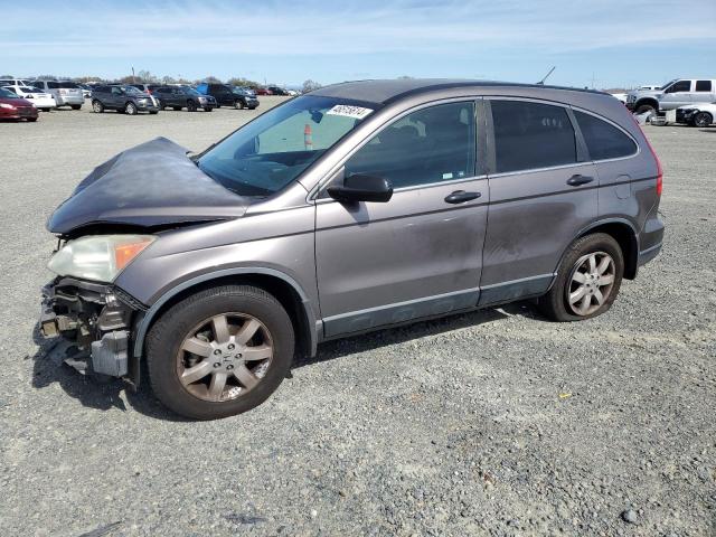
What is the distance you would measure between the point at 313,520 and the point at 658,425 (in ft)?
6.81

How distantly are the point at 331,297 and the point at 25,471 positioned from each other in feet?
5.95

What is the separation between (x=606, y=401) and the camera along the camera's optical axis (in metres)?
3.68

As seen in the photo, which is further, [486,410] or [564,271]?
[564,271]

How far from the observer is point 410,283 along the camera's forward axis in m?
3.80

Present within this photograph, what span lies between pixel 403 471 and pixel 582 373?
1674 millimetres

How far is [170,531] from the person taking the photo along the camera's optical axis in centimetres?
260

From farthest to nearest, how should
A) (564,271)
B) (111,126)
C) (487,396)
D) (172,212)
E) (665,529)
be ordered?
(111,126)
(564,271)
(487,396)
(172,212)
(665,529)

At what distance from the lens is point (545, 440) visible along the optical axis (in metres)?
3.28

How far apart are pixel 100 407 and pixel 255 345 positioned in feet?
3.28

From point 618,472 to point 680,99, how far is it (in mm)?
29750

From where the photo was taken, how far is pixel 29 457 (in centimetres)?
306

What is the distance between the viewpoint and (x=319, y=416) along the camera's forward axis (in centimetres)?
348

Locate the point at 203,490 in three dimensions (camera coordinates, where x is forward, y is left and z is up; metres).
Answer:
(2.86, 0.74, -1.06)

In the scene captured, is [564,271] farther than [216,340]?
Yes

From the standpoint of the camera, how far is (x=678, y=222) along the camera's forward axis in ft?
27.0

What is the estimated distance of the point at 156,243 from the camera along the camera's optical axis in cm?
308

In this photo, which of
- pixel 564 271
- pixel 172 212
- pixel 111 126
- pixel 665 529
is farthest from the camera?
pixel 111 126

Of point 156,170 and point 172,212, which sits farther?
point 156,170

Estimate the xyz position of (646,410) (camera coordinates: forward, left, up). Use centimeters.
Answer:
(359, -173, -85)

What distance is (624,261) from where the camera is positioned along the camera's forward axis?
4.91 meters

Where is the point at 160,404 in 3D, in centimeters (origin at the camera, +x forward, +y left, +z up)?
(358, 118, -81)

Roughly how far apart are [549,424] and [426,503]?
1032 mm
